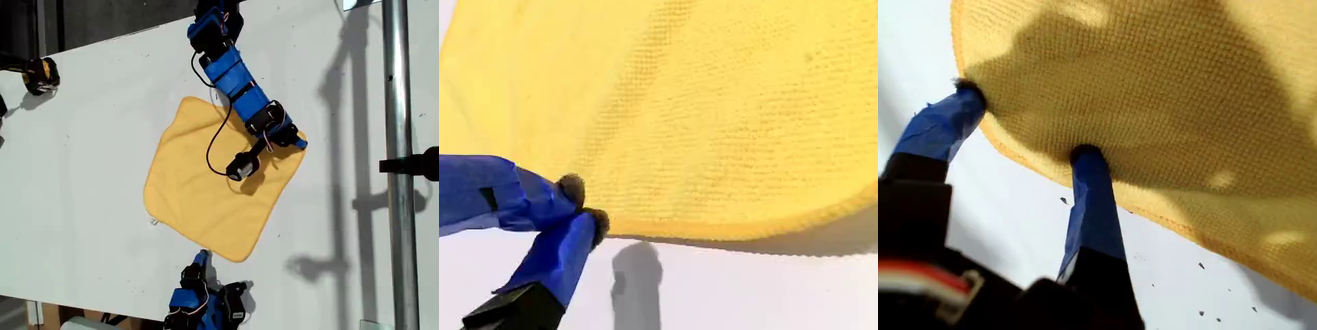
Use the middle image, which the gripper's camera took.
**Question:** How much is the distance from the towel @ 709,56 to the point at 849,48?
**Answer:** approx. 0.045 meters

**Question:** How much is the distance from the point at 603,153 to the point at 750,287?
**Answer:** approx. 0.078 meters

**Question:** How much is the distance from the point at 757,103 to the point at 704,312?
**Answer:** approx. 0.062 meters

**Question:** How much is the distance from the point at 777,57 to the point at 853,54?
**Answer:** approx. 0.021 meters

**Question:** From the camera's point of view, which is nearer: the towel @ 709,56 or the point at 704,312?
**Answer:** the point at 704,312

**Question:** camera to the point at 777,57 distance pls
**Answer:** approx. 0.142 meters

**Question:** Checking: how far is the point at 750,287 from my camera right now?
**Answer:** approx. 0.128 meters

